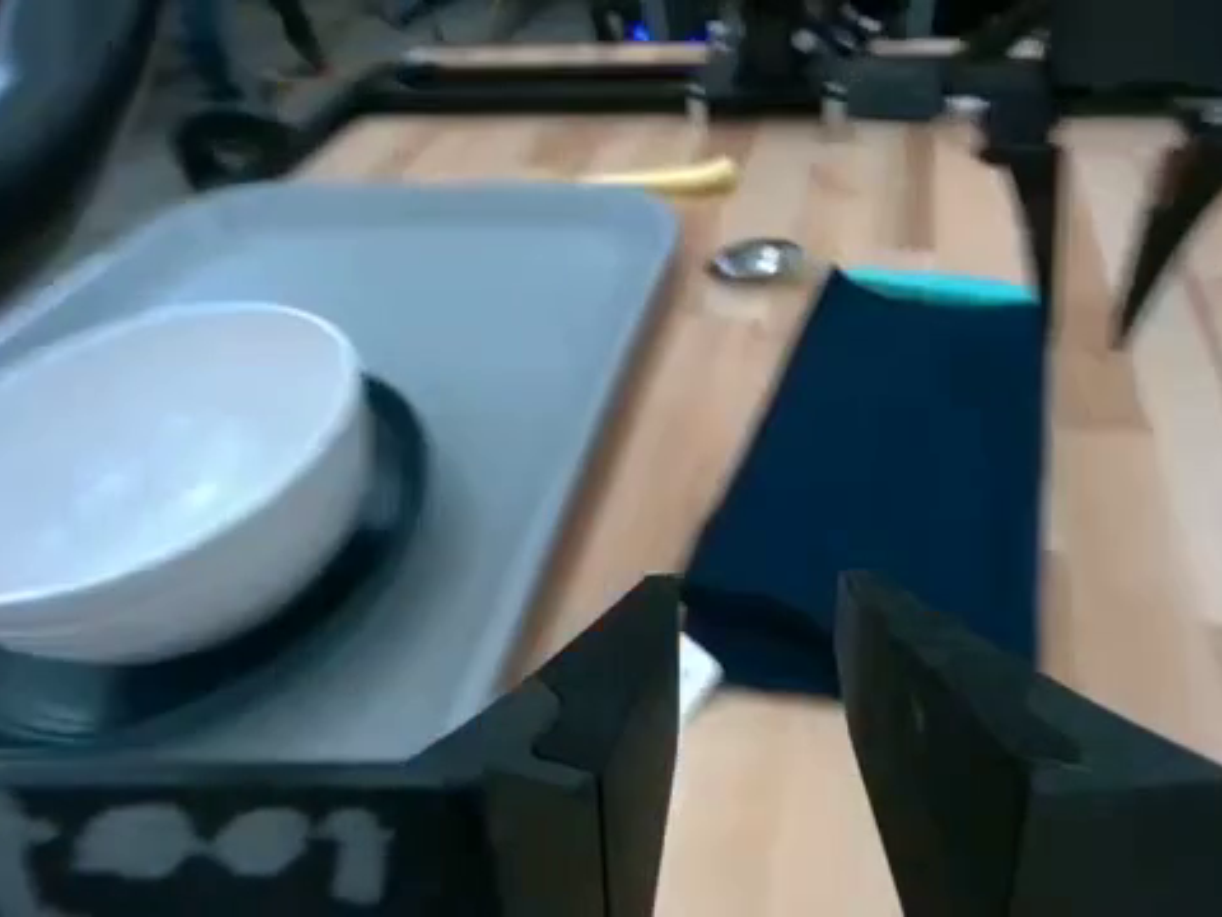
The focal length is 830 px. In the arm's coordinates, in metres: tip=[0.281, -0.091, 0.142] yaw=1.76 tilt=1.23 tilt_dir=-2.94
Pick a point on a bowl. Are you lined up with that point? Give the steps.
Bowl: pixel (115, 497)
Going straight down, the gripper lands: below the picture
Gap right in the picture ≈ -0.230 m
Gap up in the picture ≈ 0.157 m
Picture right, in the arm's axes = (cos(yaw), sin(yaw)) = (cos(1.76), sin(1.76)) = (-0.188, 0.982)
Picture up, in the arm's axes = (-sin(yaw), cos(yaw)) = (-0.982, -0.188)
Move = gap right × picture right + gap up × picture up = -0.230 × (-0.188, 0.982) + 0.157 × (-0.982, -0.188) = (-0.111, -0.255) m
New position = tip + move = (0.281, -0.091) + (-0.111, -0.255) = (0.170, -0.346) m
Distance to move = √((-0.111)² + (-0.255)²) = 0.278 m
Lined up (within 0.02 m)? 0.278 ≥ 0.02, so no
